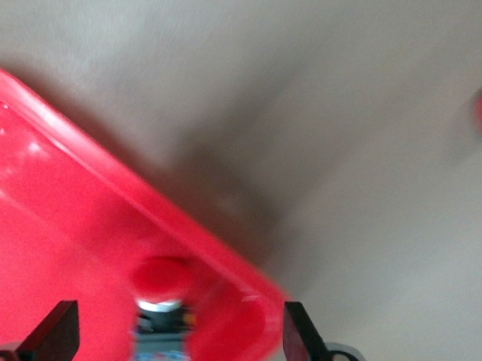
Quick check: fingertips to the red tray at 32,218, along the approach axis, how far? Approx. 5.9 centimetres.
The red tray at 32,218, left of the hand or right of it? My answer: left.
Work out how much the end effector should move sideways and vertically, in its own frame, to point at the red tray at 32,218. You'd move 9.9 centimetres to the left and 3.1 centimetres up.
